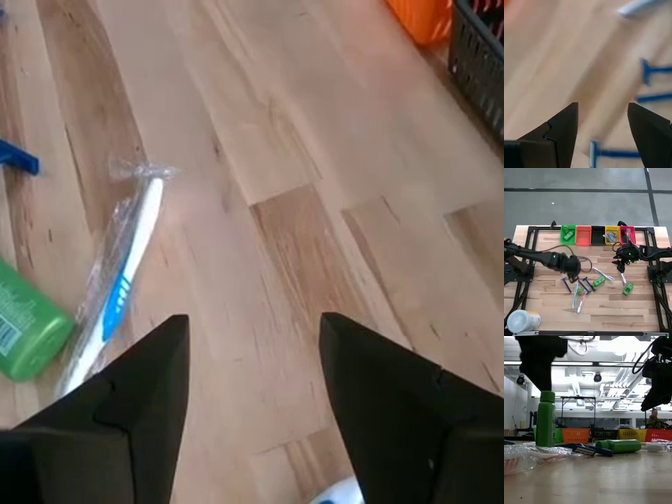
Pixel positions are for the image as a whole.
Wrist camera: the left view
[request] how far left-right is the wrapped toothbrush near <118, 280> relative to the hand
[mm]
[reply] Just about 62 mm to the left.
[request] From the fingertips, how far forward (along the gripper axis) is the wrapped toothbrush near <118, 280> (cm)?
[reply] 11.5 cm or so.
